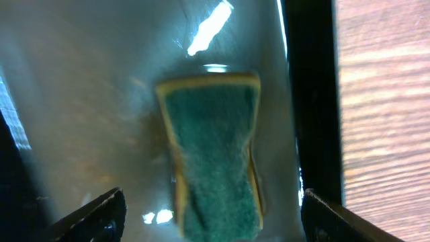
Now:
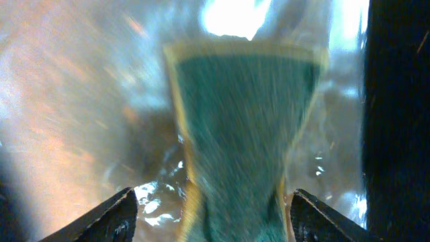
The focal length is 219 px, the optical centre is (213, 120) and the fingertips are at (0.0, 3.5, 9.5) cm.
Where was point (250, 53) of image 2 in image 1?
[209, 85]
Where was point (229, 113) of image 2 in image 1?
[201, 127]
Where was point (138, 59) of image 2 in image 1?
[138, 100]
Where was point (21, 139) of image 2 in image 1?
[53, 164]
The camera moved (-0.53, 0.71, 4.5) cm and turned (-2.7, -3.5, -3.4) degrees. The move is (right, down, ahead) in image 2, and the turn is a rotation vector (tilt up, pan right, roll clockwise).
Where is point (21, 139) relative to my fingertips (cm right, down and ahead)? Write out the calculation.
In image 1: (53, 164)
Lens distortion: small
Corrected for the turn = (53, 164) rotated by (2.7, 3.5, 3.4) degrees = (72, 143)
Parallax in x = 72 - 21 = 51 px
Pixels from centre = 72 - 213 = -141 px
Depth = (focal length * move right - pixels from centre * move ahead) / parallax = (219 * (-0.53) - (-141) * 4.5) / 51 = (-116.07 - (-634.5)) / 51 = 518.43 / 51 = 10.2 cm
Right of the camera ~ -9.1 cm
Down from the camera ~ 0.9 cm
Offset = (right, down, depth) - fingertips = (-9.1, 0.9, 10.2) - (0.0, 3.5, 9.5) = (-9.1, -2.6, 0.7) cm
Is that point where the fingertips would close? no
